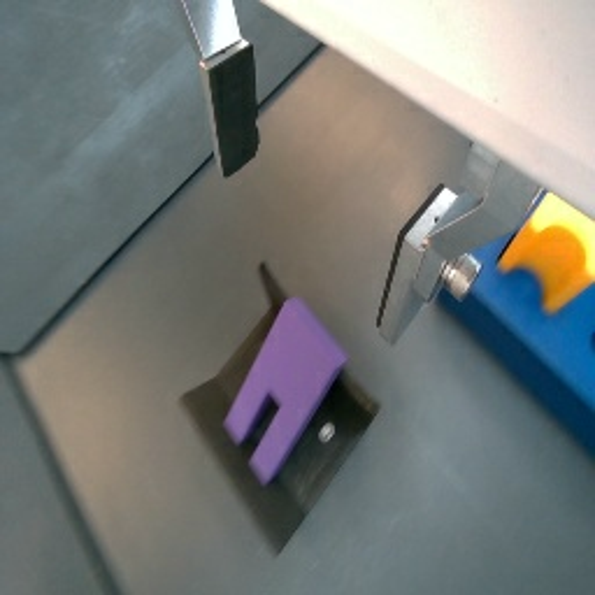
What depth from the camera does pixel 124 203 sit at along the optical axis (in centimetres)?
37.4

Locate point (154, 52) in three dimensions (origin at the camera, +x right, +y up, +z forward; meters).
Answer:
(-0.138, 0.186, 0.363)

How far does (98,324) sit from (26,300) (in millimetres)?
70

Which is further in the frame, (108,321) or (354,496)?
(108,321)

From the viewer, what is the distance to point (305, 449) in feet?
1.002

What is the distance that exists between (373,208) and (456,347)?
0.129 meters

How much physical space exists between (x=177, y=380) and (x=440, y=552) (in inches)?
9.77

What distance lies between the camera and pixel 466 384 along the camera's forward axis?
313mm

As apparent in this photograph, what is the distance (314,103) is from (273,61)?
0.060 meters

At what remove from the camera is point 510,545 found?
27.7 cm

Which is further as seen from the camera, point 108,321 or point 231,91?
point 108,321

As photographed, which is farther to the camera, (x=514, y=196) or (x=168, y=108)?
(x=168, y=108)

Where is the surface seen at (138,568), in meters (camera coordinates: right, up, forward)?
(-0.127, -0.169, 0.299)

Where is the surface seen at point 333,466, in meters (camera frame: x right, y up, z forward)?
(0.035, -0.105, 0.300)

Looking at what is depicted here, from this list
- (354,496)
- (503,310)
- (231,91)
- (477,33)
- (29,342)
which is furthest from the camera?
(29,342)

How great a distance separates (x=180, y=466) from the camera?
1.045 ft

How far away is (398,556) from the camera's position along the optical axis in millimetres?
283

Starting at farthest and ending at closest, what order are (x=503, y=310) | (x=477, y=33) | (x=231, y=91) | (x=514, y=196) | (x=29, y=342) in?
(x=29, y=342), (x=503, y=310), (x=231, y=91), (x=514, y=196), (x=477, y=33)

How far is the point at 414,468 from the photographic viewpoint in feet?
0.981

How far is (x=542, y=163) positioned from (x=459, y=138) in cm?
35.9

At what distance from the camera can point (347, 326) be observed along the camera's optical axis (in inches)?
13.32

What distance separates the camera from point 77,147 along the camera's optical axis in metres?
0.350

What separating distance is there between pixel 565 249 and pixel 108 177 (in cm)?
39.8
